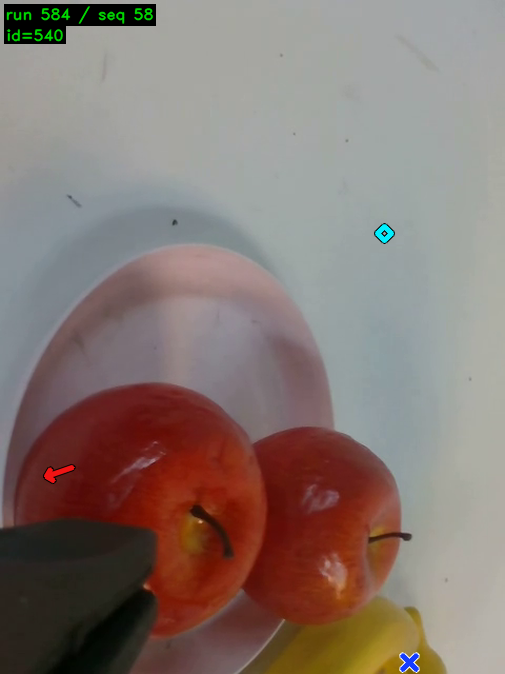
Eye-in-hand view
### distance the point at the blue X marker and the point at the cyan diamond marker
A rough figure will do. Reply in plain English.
25 cm

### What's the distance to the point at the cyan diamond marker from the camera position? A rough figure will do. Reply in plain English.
Its depth is about 40 cm.

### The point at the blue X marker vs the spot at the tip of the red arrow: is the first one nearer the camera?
No.

